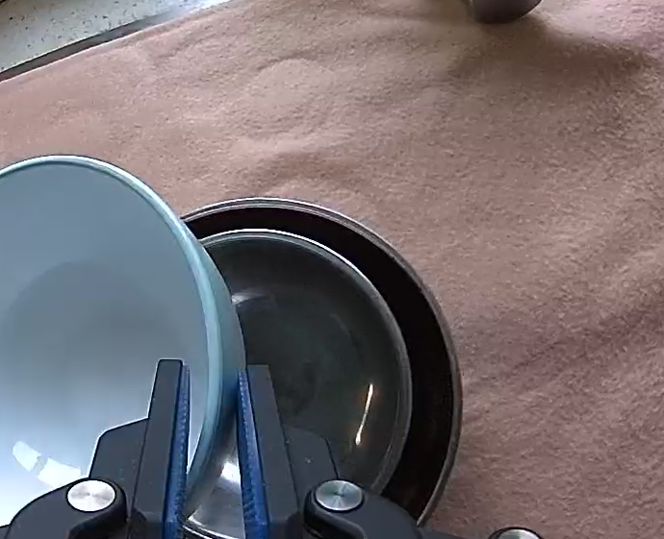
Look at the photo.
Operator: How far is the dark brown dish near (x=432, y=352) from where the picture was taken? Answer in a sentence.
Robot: The depth is 180 mm.
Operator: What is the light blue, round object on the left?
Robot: A bowl
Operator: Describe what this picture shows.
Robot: A black gripper with blue-lined fingers is at the rim of a light blue bowl, next to nested dark, shiny metal bowls on a pinkish-brown cloth.
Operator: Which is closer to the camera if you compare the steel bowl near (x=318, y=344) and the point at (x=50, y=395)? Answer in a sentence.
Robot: The closer one is the point at (x=50, y=395).
